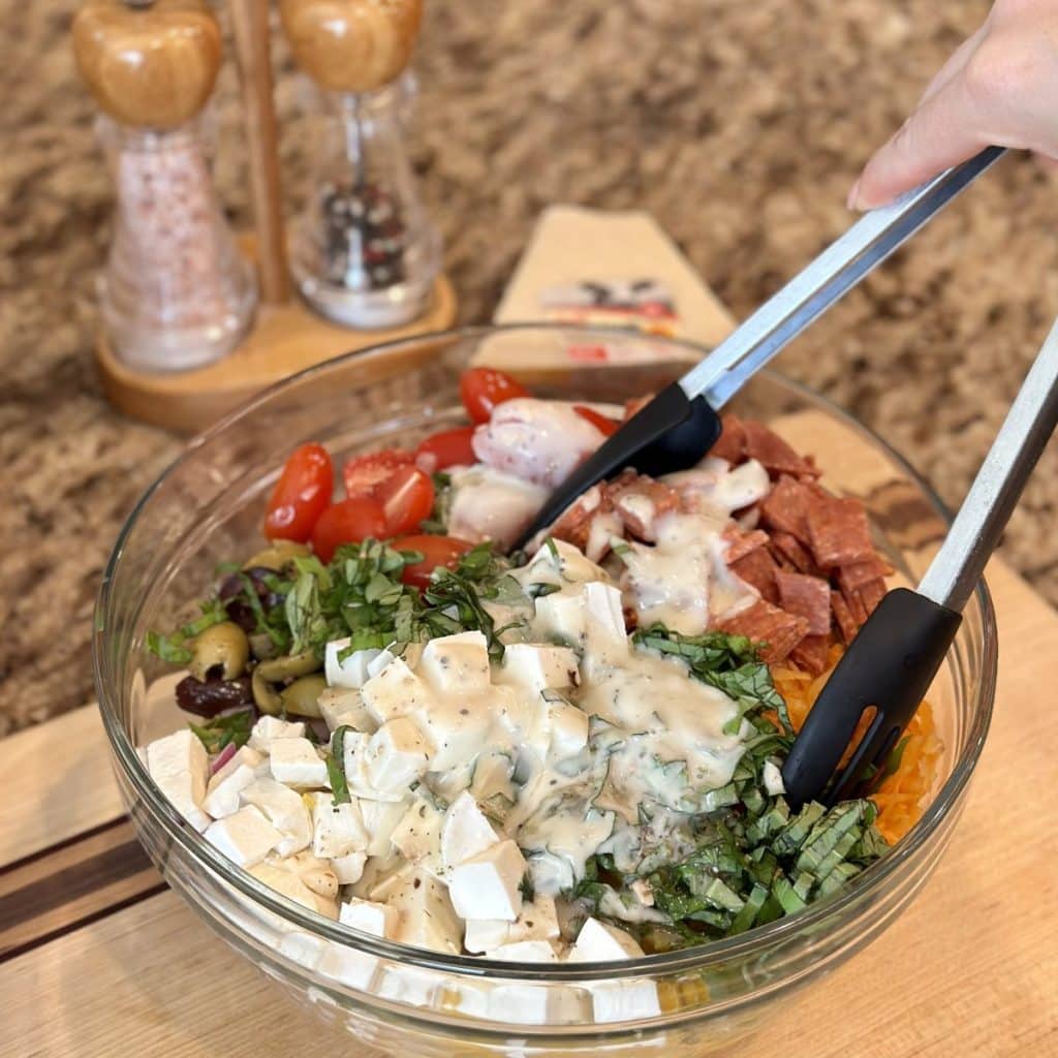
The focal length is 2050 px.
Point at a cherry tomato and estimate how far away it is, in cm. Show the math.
Position in the image: (300, 494)
Endpoints: (280, 538), (320, 444)
Span in the image = √((320 − 280)² + (538 − 444)²) = 102 px
Real span ≈ 3.4 cm
Distance = focal length × real span / span in the image = 2050 × 3.4 / 102 = 68.3 cm
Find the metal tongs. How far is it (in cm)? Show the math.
Position in the image: (756, 346)
Endpoints: (516, 545), (998, 147)
Span in the image = √((998 − 516)² + (545 − 147)²) = 625 px
Real span ≈ 19.6 cm
Distance = focal length × real span / span in the image = 2050 × 19.6 / 625 = 64.3 cm
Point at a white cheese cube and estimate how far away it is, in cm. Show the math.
Position in the image: (516, 930)
Endpoints: (464, 941), (558, 914)
Span in the image = √((558 − 464)² + (941 − 914)²) = 98 px
Real span ≈ 2.6 cm
Distance = focal length × real span / span in the image = 2050 × 2.6 / 98 = 54.4 cm
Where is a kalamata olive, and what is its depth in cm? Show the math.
Position in the image: (213, 695)
Endpoints: (177, 697), (252, 693)
Span in the image = √((252 − 177)² + (697 − 693)²) = 75 px
Real span ≈ 2.3 cm
Distance = focal length × real span / span in the image = 2050 × 2.3 / 75 = 62.9 cm
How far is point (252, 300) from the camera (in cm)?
83.0
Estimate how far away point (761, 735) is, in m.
0.584
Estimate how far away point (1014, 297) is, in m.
0.910
